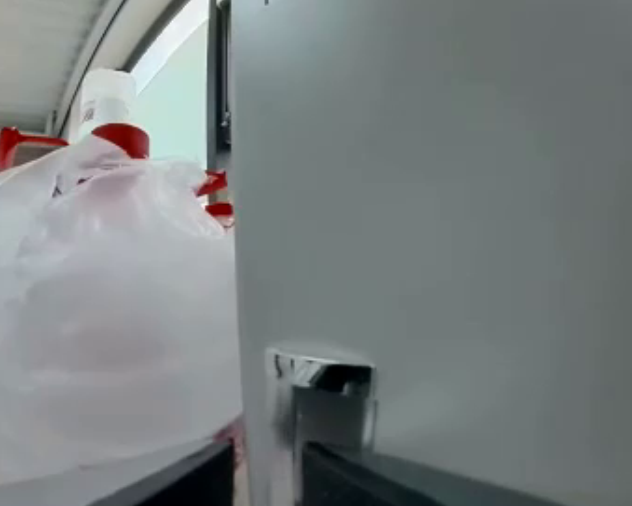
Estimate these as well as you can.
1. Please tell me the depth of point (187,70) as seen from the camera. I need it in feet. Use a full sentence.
As far as I can tell, point (187,70) is 5.4 feet from the camera.
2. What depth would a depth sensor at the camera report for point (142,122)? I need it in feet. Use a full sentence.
In this image, the depth of point (142,122) is roughly 6.7 feet.
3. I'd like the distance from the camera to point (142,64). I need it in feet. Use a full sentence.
Relative to the camera, point (142,64) sits at a depth of 7.2 feet.
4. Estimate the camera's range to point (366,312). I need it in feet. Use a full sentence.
The depth of point (366,312) is 0.3 feet.
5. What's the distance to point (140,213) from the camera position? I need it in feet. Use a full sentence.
Looking through the camera, point (140,213) is about 0.6 feet away.
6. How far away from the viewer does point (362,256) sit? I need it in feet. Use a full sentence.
From the viewpoint of this photo, point (362,256) is 0.3 feet away.
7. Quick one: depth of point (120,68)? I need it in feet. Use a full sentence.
The camera sees point (120,68) at a depth of 7.9 feet.
